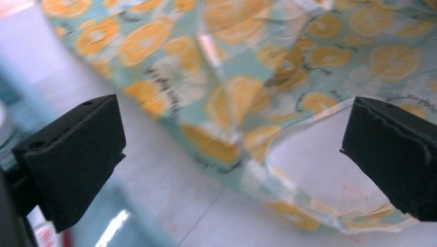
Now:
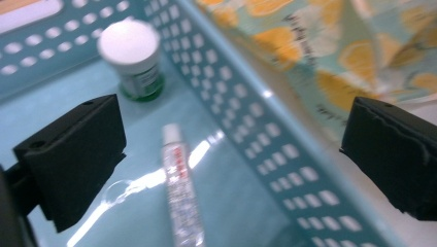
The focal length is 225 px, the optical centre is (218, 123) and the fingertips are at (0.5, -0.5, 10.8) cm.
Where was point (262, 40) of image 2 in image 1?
[130, 94]
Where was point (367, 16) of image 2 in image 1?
[216, 64]
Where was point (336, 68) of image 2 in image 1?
[199, 117]
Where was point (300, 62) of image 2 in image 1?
[164, 115]
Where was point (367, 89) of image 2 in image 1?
[224, 138]
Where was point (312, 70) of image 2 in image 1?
[175, 124]
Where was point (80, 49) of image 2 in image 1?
out of view
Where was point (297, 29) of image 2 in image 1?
[160, 80]
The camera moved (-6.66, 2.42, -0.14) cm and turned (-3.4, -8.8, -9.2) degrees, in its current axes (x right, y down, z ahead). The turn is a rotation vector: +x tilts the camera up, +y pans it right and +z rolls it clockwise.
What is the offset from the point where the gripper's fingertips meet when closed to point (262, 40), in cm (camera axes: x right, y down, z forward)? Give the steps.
Same point in image 1: (130, 94)
Lens distortion: small
With the camera's turn undone = (130, 94) rotated by (3.4, 8.8, 9.2) degrees = (174, 71)
Shift in x = 174 - 262 = -88 px
Pixels from centre = 174 - 218 = -44 px
Depth = (focal length · move right - pixels from centre · move ahead) / shift = (225 · (-6.66) - (-44) · (-0.14)) / (-88) = (-1498.5 - 6.16) / (-88) = -1504.66 / (-88) = 17.1 cm
Right of the camera = (x - centre x) · depth / focal length = (262 - 218) · 17.1 / 225 = 3.3 cm
Down from the camera = (y - centre y) · depth / focal length = (40 - 123) · 17.1 / 225 = -6.3 cm
Offset = (right, down, depth) - fingertips = (3.3, -6.3, 17.1) - (0.5, -0.5, 10.8) = (2.8, -5.8, 6.3) cm
Between the fingers? no
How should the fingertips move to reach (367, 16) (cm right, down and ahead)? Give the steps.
Same point in image 1: (216, 64)
Lens distortion: small
With the camera's turn undone = (216, 64) rotated by (3.4, 8.8, 9.2) degrees = (262, 52)
Shift in x = 262 - 367 = -105 px
Pixels from centre = 262 - 218 = 44 px
Depth = (focal length · move right - pixels from centre · move ahead) / shift = (225 · (-6.66) - 44 · (-0.14)) / (-105) = (-1498.5 - (-6.16)) / (-105) = -1492.34 / (-105) = 14.2 cm
Right of the camera = (x - centre x) · depth / focal length = (367 - 218) · 14.2 / 225 = 9.4 cm
Down from the camera = (y - centre y) · depth / focal length = (16 - 123) · 14.2 / 225 = -6.8 cm
Offset = (right, down, depth) - fingertips = (9.4, -6.8, 14.2) - (0.5, -0.5, 10.8) = (8.9, -6.3, 3.4) cm
Between the fingers? no
